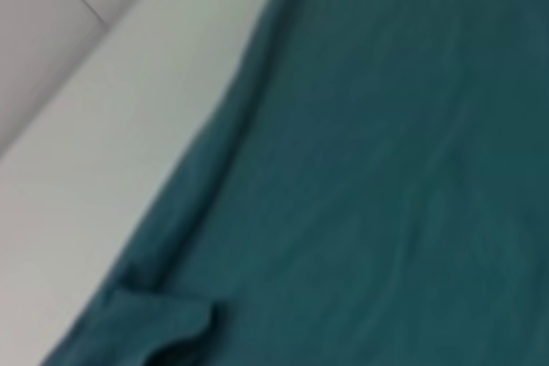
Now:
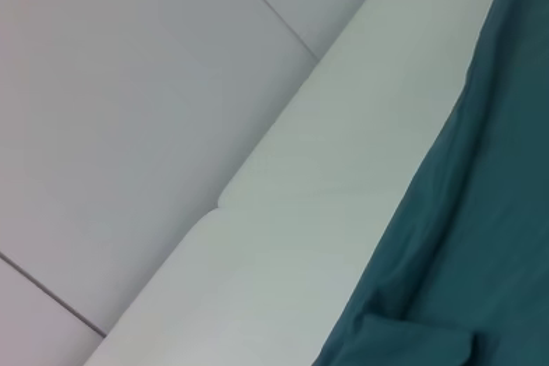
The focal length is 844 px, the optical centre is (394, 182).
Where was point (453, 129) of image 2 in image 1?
[222, 111]
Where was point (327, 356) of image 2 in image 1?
[78, 328]
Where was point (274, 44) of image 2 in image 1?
[60, 10]
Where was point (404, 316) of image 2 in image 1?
[157, 288]
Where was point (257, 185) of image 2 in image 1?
[33, 155]
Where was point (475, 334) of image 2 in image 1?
[216, 305]
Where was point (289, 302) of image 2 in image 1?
[52, 275]
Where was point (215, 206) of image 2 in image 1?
out of view
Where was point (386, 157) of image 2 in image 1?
[161, 134]
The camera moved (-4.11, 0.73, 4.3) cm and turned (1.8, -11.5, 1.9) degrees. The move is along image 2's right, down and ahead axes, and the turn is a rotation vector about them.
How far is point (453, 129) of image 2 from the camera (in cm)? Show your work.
Same point in image 1: (222, 111)
Lens distortion: small
With the camera's turn undone = (222, 111) rotated by (-1.8, 11.5, -1.9) degrees = (392, 142)
Disparity in x = 392 − 453 = -61 px
Pixels from centre = 392 − 394 = -2 px
Depth = (focal length × move right − pixels from centre × move ahead) ÷ disparity = (844 × (-4.11) − (-2) × 4.3) ÷ (-61) = (-3468.84 − (-8.6)) ÷ (-61) = -3460.24 ÷ (-61) = 56.7 cm
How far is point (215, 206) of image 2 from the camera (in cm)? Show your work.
Same point in image 1: out of view, so can't triangulate
Depth by eye ≈ 87.0 cm
